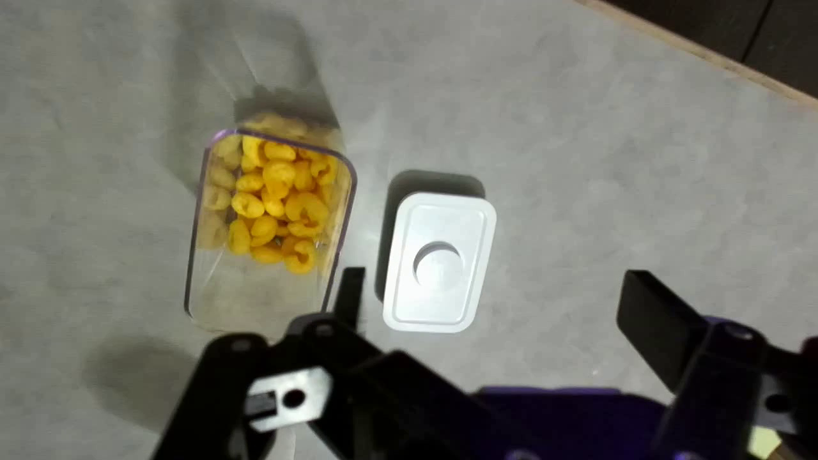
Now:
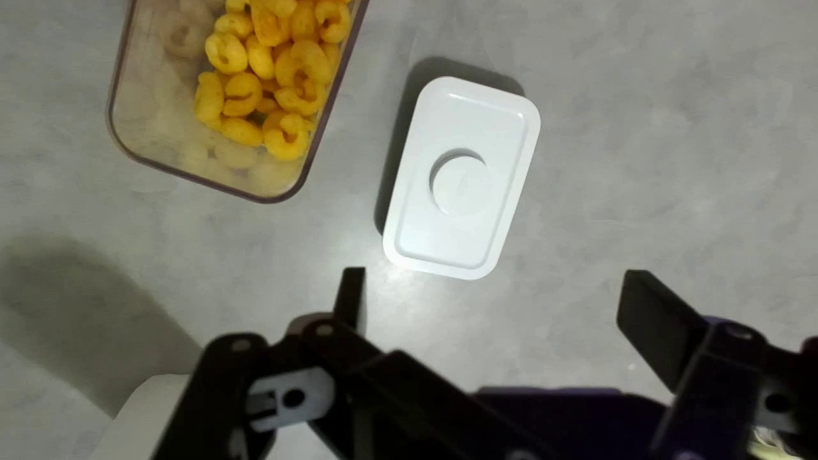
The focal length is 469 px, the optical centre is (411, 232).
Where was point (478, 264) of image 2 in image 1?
[459, 320]
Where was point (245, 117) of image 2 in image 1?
[267, 244]
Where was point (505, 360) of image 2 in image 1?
[491, 379]
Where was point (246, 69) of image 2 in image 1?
[264, 213]
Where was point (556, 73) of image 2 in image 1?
[507, 167]
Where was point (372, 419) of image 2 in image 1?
on the gripper
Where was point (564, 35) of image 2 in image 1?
[510, 138]
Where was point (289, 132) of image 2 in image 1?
[301, 253]
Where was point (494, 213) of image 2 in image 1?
[467, 282]
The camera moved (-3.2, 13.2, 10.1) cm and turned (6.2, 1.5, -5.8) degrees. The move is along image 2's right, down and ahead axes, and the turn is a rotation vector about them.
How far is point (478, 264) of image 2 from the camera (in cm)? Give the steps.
Match in image 1: (459, 320)
Lens distortion: small
Without the rotation = (459, 320) rotated by (-6.2, -1.5, 5.8) degrees = (436, 377)
Parallax in y = 377 − 264 = 113 px
Pixels from centre = 377 − 232 = 145 px
Depth = (focal length × move down − pixels from centre × move ahead) ÷ parallax = (469 × 13.2 − 145 × 10.1) ÷ 113 = (6190.8 − 1464.5) ÷ 113 = 4726.3 ÷ 113 = 41.8 cm
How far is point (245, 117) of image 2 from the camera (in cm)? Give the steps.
Match in image 1: (267, 244)
Lens distortion: small
Without the rotation = (267, 244) rotated by (-6.2, -1.5, 5.8) degrees = (249, 280)
Parallax in y = 280 − 117 = 163 px
Pixels from centre = 280 − 232 = 48 px
Depth = (focal length × move down − pixels from centre × move ahead) ÷ parallax = (469 × 13.2 − 48 × 10.1) ÷ 163 = (6190.8 − 484.8) ÷ 163 = 5706 ÷ 163 = 35.0 cm
